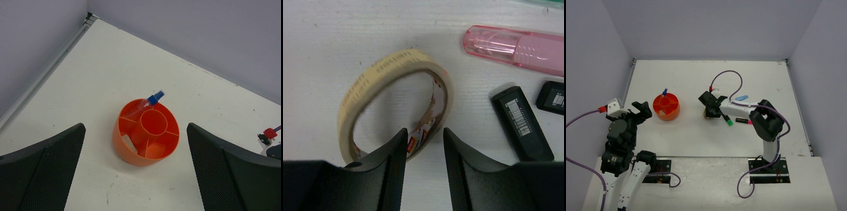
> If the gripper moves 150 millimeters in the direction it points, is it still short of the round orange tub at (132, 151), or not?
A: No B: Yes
A: No
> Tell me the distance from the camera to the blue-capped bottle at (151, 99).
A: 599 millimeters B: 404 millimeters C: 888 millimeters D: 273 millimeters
B: 404 millimeters
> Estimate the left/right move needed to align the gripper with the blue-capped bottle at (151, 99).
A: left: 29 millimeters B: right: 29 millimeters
B: right: 29 millimeters
